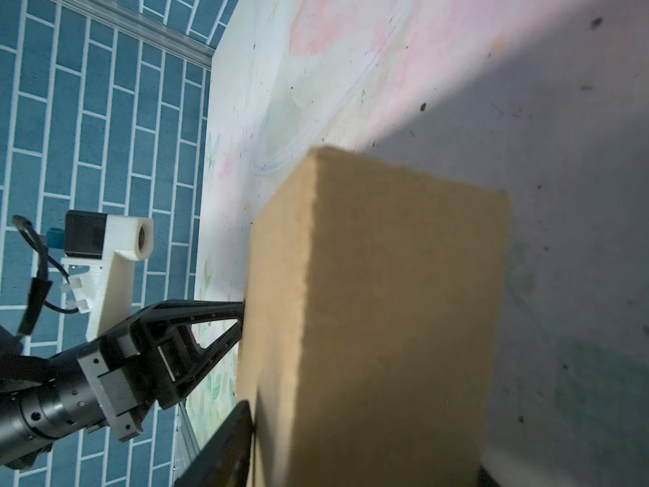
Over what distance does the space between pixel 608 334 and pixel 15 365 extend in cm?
31.8

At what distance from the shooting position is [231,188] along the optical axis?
16.64 inches

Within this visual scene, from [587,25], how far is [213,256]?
487 mm

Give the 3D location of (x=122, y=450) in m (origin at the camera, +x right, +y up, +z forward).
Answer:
(-0.423, -0.404, 0.562)

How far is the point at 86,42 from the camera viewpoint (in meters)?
0.541

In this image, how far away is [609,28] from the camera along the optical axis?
3.61 inches

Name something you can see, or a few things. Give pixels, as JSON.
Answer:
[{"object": "box", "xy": [395, 295]}]

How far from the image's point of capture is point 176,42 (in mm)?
607

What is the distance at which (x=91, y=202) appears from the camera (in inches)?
21.15

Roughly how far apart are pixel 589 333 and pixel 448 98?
0.109 metres

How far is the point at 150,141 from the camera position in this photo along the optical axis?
598 millimetres

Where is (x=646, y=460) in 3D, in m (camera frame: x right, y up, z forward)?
(0.091, -0.057, 0.074)

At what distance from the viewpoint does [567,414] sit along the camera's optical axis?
8.8 cm

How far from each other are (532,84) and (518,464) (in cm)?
13.5

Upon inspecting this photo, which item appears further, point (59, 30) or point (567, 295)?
point (59, 30)

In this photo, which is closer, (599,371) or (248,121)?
(599,371)

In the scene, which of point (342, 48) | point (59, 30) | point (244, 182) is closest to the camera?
point (342, 48)

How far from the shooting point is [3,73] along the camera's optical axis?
478mm
